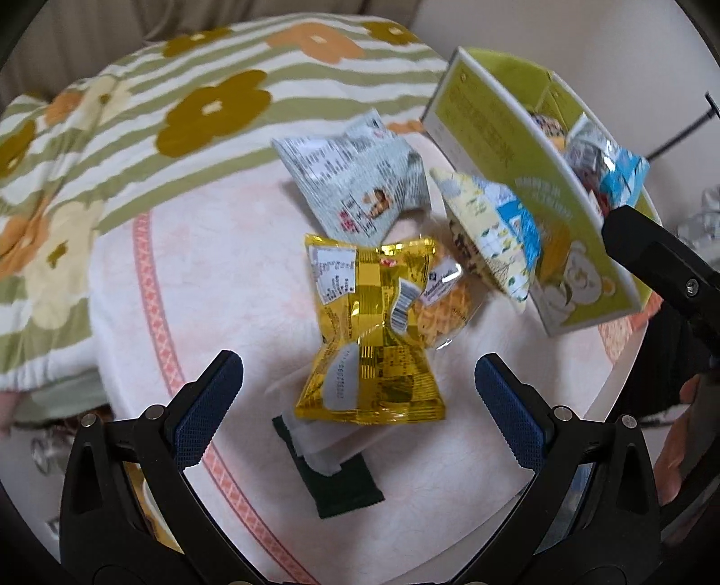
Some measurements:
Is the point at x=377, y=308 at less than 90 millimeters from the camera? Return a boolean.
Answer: false
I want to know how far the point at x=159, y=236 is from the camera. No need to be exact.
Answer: 198 millimeters
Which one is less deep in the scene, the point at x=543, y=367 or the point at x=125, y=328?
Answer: the point at x=125, y=328
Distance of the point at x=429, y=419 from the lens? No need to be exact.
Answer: 145 millimeters
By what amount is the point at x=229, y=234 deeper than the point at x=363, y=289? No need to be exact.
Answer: 59 millimeters
